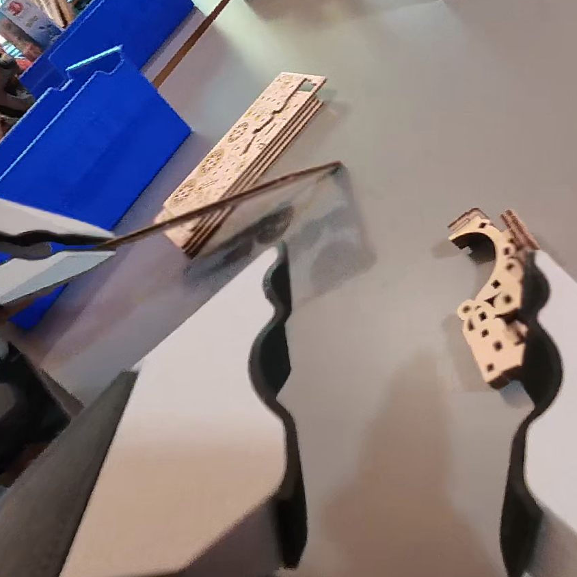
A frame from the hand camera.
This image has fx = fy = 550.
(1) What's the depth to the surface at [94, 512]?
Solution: approximately 75 mm
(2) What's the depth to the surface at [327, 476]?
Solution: approximately 233 mm
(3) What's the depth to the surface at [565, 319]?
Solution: approximately 94 mm
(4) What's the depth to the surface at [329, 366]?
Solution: approximately 271 mm
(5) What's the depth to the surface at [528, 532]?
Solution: approximately 68 mm
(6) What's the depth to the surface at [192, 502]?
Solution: approximately 73 mm
